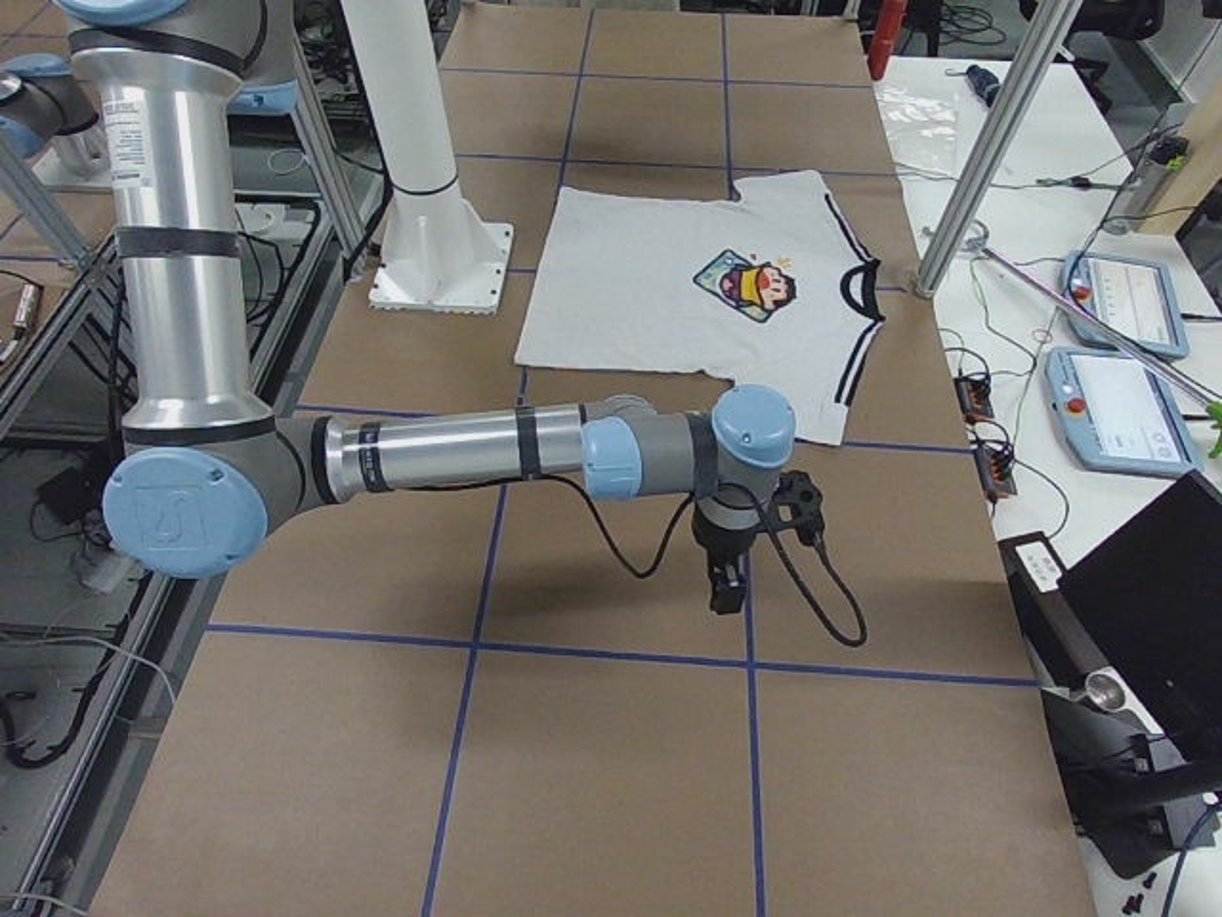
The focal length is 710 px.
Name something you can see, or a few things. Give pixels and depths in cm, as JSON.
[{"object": "clear plastic bag", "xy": [928, 130], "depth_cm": 197.1}, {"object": "black monitor on stand", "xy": [1135, 742], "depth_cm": 99.4}, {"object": "aluminium frame post", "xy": [1049, 33], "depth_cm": 101.3}, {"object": "red cylinder object", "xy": [886, 31], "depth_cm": 202.0}, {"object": "black power strip plugs", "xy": [995, 465], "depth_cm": 129.2}]
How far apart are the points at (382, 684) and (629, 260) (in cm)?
96.7
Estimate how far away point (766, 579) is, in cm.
108.5
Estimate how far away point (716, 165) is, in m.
1.716
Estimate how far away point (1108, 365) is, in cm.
143.8
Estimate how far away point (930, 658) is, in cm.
101.4
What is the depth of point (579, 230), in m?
1.556
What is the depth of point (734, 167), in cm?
171.2
